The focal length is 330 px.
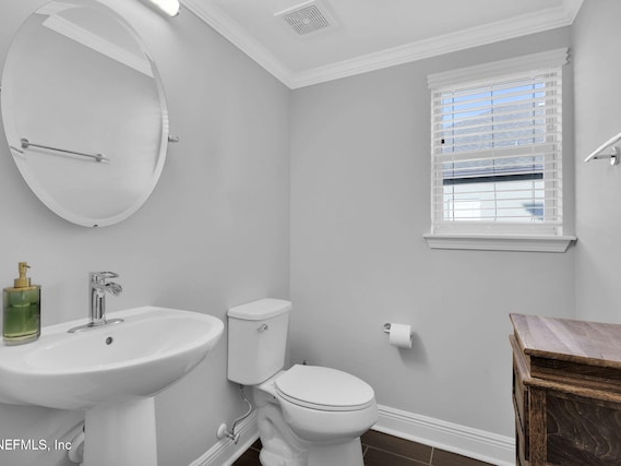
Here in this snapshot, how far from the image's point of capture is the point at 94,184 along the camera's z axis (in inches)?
44.6

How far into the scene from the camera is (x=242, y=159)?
1887mm

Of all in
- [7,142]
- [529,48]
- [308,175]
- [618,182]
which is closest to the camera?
[7,142]

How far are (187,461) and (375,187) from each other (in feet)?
5.79

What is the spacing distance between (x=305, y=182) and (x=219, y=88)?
853mm

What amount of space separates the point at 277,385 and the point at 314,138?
62.4 inches

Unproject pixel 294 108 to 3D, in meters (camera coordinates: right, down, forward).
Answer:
(-0.12, -0.90, 2.38)

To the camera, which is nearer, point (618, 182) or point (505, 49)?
point (618, 182)

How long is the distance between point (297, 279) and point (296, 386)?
0.88 metres

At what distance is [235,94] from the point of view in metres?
1.84

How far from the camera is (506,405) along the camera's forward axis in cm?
177

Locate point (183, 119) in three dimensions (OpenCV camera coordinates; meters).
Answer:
(-0.59, -0.52, 1.50)

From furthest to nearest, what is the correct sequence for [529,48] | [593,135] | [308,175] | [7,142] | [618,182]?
1. [308,175]
2. [529,48]
3. [593,135]
4. [618,182]
5. [7,142]

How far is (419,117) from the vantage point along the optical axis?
1997 mm

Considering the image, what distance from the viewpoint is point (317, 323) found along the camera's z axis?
2.27 metres

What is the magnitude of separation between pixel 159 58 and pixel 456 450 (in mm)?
2491

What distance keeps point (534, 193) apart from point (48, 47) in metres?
2.18

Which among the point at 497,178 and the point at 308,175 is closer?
the point at 497,178

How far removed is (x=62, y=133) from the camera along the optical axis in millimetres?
1042

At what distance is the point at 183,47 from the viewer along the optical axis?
151cm

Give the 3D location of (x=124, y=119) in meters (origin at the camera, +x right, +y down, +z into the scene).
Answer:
(-0.71, -0.43, 1.23)

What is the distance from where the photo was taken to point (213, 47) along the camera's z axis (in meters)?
1.68

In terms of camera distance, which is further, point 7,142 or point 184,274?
point 184,274
